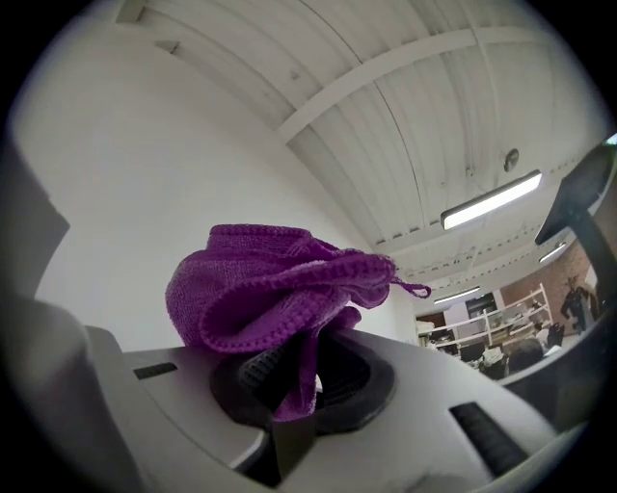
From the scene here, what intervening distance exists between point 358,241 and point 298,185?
0.856 m

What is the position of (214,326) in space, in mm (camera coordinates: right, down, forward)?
(-53, 44, 67)

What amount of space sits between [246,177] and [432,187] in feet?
5.282

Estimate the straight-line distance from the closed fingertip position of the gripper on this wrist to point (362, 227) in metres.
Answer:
1.711

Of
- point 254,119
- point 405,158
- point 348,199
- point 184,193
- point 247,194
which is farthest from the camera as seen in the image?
point 348,199

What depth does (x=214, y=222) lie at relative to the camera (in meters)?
0.343

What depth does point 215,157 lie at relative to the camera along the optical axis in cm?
39.6

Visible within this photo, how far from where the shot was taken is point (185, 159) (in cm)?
30.8

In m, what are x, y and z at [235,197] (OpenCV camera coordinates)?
(-0.234, -0.158, 0.422)

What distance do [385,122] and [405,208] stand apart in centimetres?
90.9

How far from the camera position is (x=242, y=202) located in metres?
0.439

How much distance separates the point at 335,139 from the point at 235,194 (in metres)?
0.927

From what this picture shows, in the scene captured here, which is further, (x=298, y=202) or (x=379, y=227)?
(x=379, y=227)

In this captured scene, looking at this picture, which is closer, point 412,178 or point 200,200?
point 200,200

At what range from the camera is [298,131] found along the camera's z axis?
0.838m

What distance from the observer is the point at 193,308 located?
0.214 feet

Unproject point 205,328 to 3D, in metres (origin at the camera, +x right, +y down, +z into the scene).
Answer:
(-0.056, 0.045, 0.063)

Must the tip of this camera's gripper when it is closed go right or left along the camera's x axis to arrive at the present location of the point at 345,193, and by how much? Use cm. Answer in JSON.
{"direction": "right", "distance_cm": 35.2}

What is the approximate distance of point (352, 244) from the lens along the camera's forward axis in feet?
3.948

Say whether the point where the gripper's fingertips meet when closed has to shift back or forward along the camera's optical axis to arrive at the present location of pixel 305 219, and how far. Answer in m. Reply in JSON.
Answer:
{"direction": "forward", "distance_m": 0.617}

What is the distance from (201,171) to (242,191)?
144mm

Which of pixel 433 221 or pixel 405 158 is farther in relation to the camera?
pixel 433 221

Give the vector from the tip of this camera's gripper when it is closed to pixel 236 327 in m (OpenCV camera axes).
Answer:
(-0.037, -0.004, -0.031)

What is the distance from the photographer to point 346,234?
1157mm

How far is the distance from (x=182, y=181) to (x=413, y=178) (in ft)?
5.201

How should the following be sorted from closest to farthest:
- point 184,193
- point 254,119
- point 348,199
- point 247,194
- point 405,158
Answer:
point 184,193, point 247,194, point 254,119, point 405,158, point 348,199

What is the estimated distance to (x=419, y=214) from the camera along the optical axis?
1.406m
